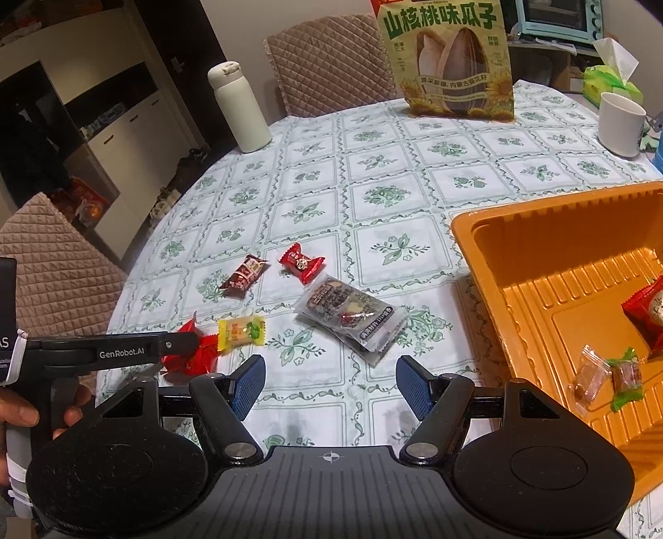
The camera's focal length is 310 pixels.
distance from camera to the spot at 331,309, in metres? 0.237
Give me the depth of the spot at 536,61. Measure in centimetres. 78.1
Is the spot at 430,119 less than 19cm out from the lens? No
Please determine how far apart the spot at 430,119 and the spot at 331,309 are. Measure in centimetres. 39.4
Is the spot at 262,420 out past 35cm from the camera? No
